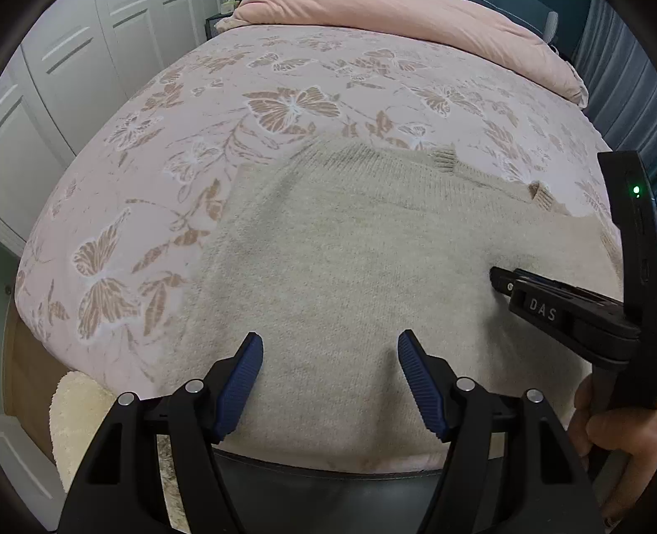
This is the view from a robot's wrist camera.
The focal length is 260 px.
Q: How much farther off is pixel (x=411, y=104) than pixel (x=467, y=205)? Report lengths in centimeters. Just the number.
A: 11.5
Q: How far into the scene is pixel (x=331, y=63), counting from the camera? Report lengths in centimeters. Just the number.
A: 37.7
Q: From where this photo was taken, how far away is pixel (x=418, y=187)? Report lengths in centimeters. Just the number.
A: 20.6
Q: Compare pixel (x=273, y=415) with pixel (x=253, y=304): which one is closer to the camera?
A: pixel (x=273, y=415)
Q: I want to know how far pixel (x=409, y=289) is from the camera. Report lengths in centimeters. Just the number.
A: 15.7
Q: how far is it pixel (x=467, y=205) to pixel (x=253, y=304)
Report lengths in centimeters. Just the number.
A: 19.8
